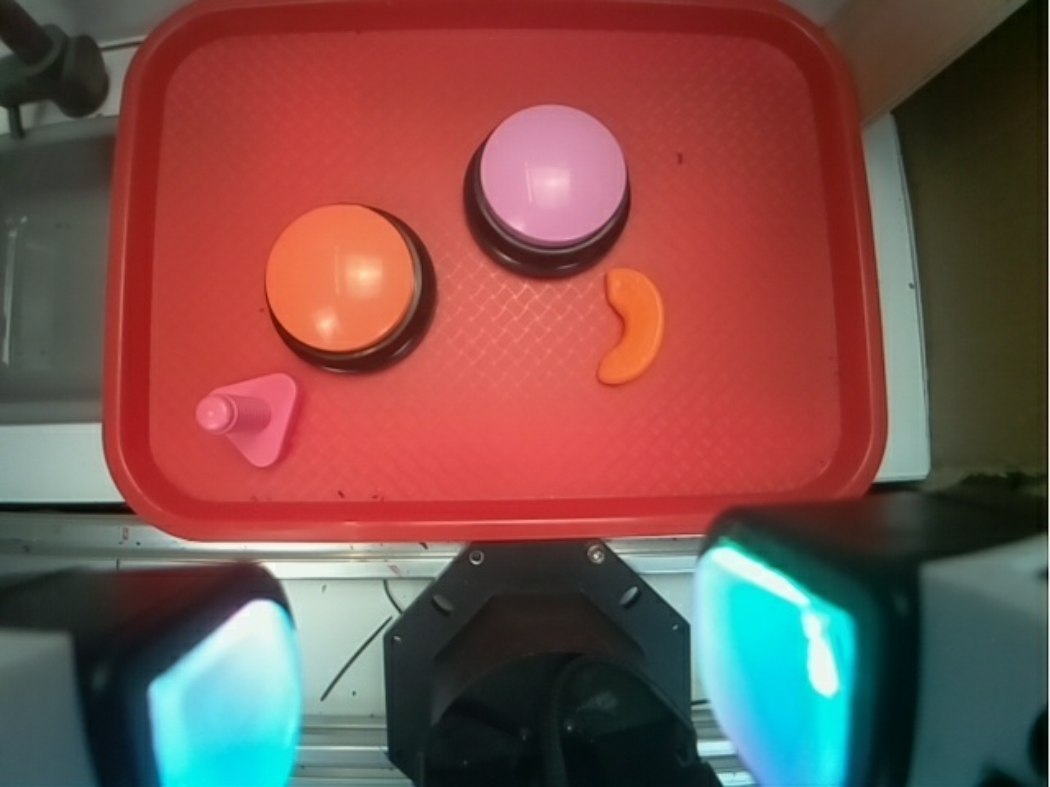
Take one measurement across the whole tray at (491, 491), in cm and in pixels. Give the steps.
Actual size ≈ 41.6 cm
Edge pixels: (110, 270), (875, 270)
Size in pixels = 875 − 110 = 765 px
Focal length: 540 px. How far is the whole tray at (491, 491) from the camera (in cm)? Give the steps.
Distance = focal length × actual size / size in pixels = 540 × 41.6 / 765 = 29.4 cm
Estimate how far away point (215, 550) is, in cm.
28.3
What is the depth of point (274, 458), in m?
0.270
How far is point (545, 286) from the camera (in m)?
0.294
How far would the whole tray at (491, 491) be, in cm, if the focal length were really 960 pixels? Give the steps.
Distance = focal length × actual size / size in pixels = 960 × 41.6 / 765 = 52.2 cm
